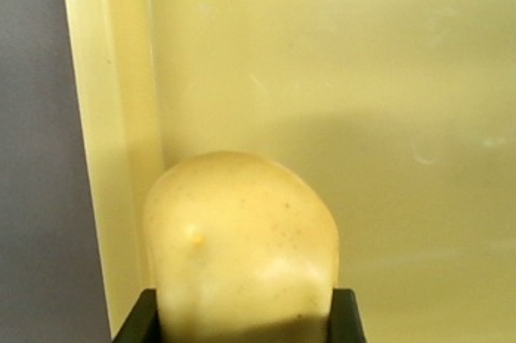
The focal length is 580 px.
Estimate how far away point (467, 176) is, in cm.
26.3
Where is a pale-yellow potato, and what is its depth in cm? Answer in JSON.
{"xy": [238, 277], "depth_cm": 14.1}
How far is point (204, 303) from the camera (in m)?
0.141
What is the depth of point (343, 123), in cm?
25.1
